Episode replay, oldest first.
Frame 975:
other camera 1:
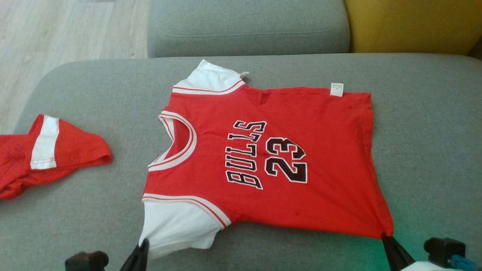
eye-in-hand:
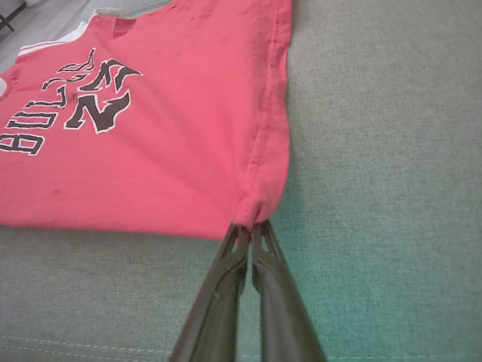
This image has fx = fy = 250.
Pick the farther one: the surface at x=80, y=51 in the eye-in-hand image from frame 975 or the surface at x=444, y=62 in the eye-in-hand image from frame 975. surface at x=80, y=51 in the eye-in-hand image from frame 975
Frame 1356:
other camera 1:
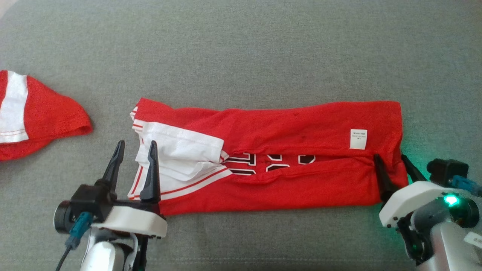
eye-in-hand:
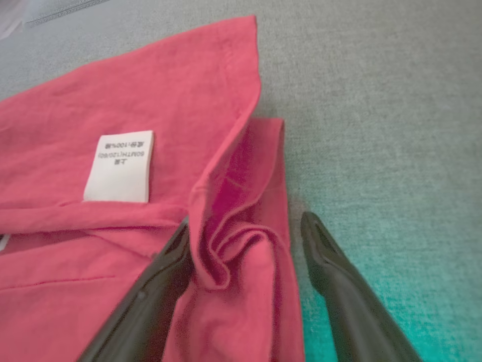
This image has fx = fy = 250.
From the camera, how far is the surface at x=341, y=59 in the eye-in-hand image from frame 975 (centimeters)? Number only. 20.0
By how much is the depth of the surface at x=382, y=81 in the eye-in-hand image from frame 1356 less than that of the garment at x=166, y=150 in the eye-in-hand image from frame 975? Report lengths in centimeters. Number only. 4.4
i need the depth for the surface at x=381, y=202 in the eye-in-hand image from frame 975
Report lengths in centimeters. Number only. 13.6
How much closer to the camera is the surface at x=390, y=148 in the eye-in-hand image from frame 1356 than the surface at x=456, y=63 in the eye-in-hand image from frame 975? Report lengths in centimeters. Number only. 6.7
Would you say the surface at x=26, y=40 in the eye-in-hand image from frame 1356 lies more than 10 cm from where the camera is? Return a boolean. True
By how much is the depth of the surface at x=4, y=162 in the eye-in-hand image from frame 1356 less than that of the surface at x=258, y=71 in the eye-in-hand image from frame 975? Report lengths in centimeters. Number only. 5.8
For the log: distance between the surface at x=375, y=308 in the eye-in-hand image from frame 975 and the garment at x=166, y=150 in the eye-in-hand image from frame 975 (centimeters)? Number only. 15.3
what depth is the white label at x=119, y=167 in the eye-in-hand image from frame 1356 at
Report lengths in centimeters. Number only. 11.3
